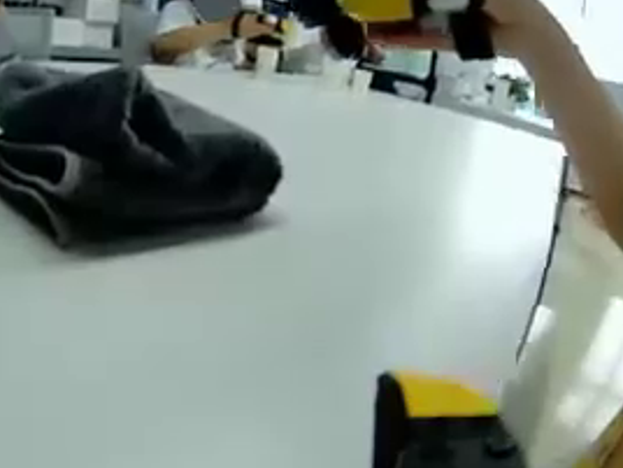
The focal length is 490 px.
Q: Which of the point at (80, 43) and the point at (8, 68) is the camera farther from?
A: The point at (80, 43)
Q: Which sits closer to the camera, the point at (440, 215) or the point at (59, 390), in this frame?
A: The point at (59, 390)
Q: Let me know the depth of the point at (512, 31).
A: 0.339 metres
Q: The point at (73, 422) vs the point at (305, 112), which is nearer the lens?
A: The point at (73, 422)
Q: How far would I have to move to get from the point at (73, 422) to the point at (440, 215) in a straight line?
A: 0.414 metres
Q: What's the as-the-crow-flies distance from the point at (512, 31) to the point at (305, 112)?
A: 0.699 metres
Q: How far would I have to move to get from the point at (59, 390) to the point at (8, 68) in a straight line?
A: 0.294 metres
